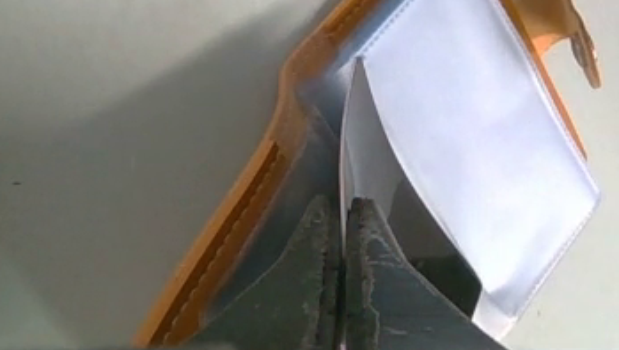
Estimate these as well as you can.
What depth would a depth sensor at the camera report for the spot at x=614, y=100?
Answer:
26.6cm
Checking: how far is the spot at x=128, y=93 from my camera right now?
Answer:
15.1cm
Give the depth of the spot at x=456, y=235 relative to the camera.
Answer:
19.8cm
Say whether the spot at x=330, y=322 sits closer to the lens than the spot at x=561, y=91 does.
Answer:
Yep
